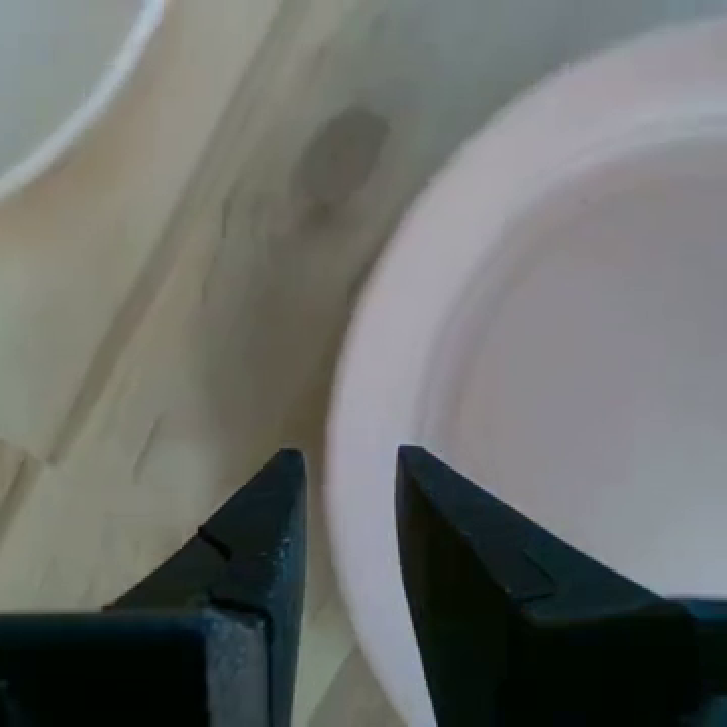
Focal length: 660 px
### The pale pink plate at 635,342 — left of the gripper or not? Reply YES or NO.
NO

### Would a 20 cm advance of the TCP along its approach vector fall short of the pale pink plate at 635,342? Reply YES or NO.
NO

